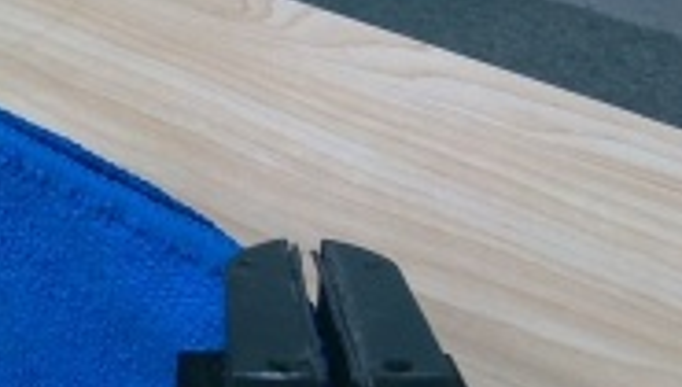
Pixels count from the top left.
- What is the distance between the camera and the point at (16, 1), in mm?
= 383
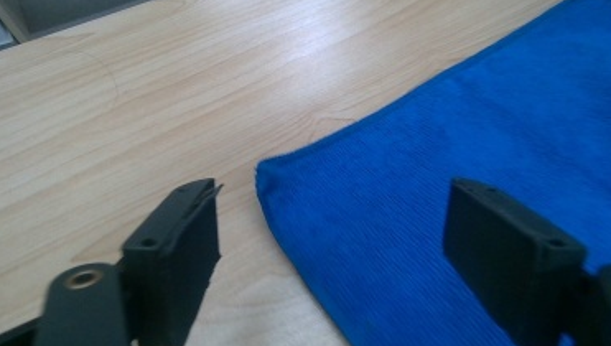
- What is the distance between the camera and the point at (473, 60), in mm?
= 234
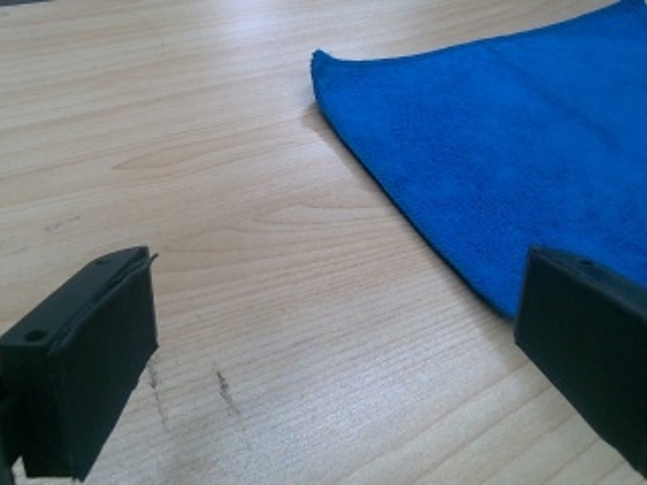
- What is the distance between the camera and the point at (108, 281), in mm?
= 76
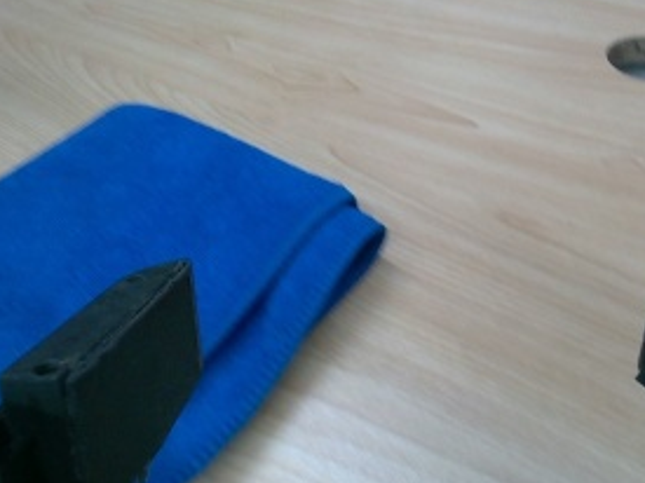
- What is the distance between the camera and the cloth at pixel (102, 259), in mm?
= 207
